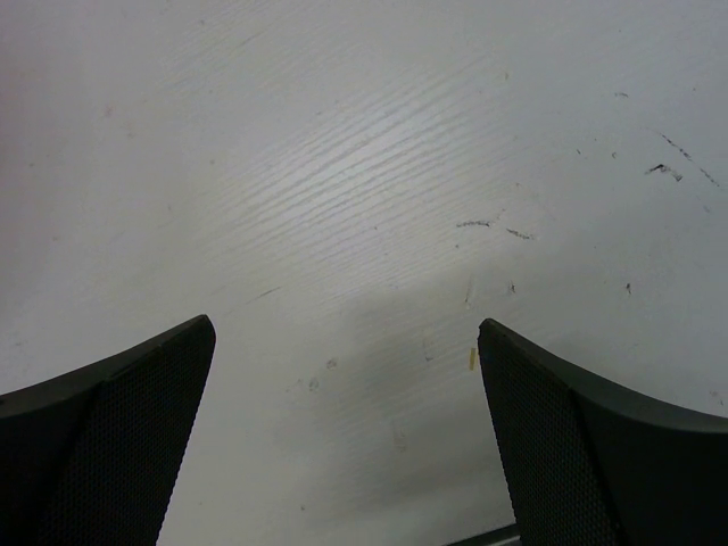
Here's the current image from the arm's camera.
Roughly how far is pixel (420, 32) from pixel (336, 269) in the actual scene?
A) 12.4 cm B) 20.5 cm
Answer: A
How far does the camera sit from pixel (336, 269)?
A) 37.4 cm B) 23.0 cm C) 60.7 cm
Answer: B
I want to know how far pixel (242, 320) is from pixel (132, 192).
A) 53.2 cm B) 10.0 cm C) 17.4 cm D) 30.4 cm
Answer: B
Tell me how far into the scene pixel (242, 320) sits, measured from the camera.
A) 37.6 cm B) 24.2 cm
Answer: B
